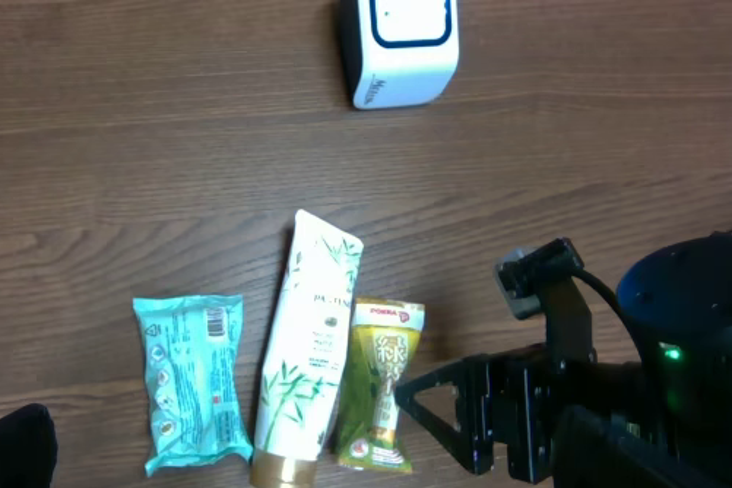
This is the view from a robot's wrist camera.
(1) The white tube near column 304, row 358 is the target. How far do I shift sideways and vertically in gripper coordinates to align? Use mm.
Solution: Aligning the claw with the white tube near column 304, row 358 in the tool frame takes 7 mm to the right and 153 mm down.
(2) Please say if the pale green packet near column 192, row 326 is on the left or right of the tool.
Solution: It's left for the pale green packet near column 192, row 326.
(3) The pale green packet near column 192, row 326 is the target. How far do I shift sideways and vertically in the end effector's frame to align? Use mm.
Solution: Shift 79 mm to the left and 131 mm down.
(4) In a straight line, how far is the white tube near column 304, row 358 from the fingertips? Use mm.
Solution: About 272 mm from the white tube near column 304, row 358.
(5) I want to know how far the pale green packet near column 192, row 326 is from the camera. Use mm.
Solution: The depth is 365 mm.
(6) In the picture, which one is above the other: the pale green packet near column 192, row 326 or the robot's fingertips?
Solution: The pale green packet near column 192, row 326 appears above the robot's fingertips in the picture.
